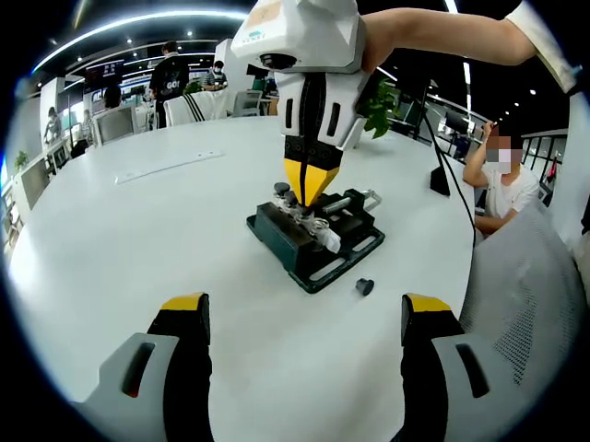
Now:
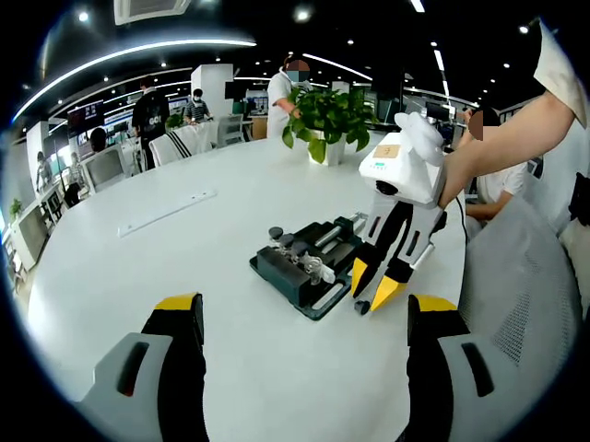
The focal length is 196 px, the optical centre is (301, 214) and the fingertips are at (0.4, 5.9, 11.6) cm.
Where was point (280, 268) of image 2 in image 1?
[281, 226]
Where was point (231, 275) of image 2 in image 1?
[226, 232]
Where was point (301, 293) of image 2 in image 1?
[300, 258]
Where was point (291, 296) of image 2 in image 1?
[288, 260]
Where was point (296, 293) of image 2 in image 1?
[294, 257]
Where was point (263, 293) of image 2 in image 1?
[257, 255]
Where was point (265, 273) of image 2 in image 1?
[262, 233]
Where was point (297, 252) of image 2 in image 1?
[302, 211]
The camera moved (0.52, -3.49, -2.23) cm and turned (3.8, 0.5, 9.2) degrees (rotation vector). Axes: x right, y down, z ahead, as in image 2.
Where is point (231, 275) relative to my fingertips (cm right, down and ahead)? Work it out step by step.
Match in image 1: (226, 232)
Lens distortion: too large to triangulate
Estimated depth: about 25.9 cm
Right of the camera: about -10.1 cm
Down from the camera: about 8.9 cm
From the fingertips = (right, down, depth) - fingertips = (-10.1, 8.9, 25.9) - (0.4, 5.9, 11.6) = (-10.5, 3.0, 14.3) cm
Between the fingers? no
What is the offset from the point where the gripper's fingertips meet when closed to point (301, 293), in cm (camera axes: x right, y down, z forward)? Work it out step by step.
Match in image 1: (300, 258)
Lens distortion: too large to triangulate
Estimated depth: about 20.5 cm
Right of the camera: about 0.0 cm
Down from the camera: about 8.8 cm
From the fingertips = (right, down, depth) - fingertips = (0.0, 8.8, 20.5) - (0.4, 5.9, 11.6) = (-0.4, 2.9, 8.9) cm
Between the fingers? no
